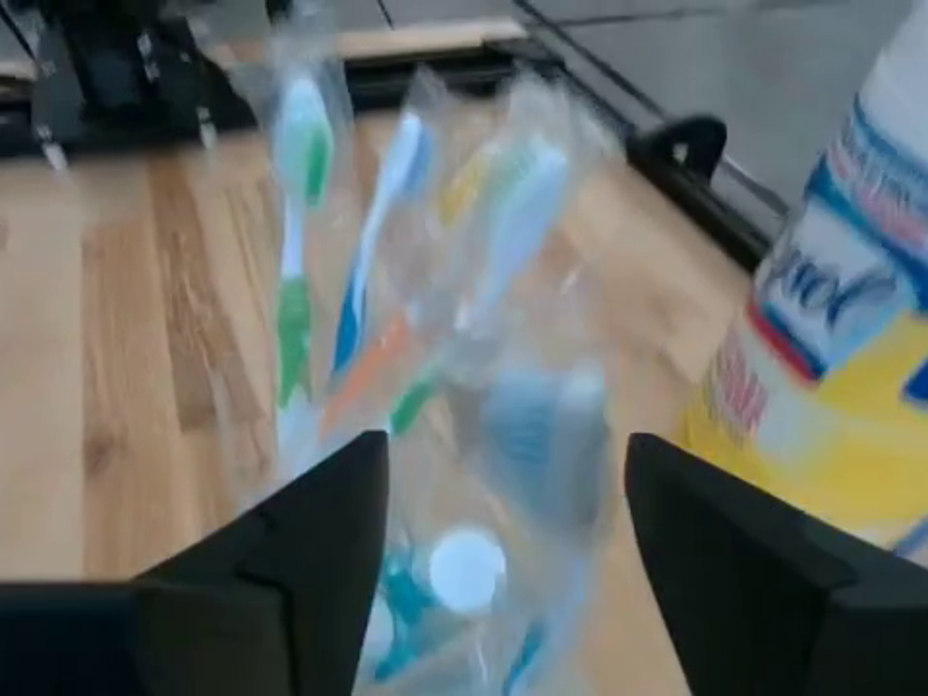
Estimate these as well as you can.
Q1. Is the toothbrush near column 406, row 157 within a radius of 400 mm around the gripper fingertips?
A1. Yes

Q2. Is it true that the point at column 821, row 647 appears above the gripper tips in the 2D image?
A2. No

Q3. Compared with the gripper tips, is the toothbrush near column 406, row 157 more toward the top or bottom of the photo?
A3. Top

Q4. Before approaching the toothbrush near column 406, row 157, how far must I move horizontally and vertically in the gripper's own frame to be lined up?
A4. Left: 26 mm / up: 41 mm

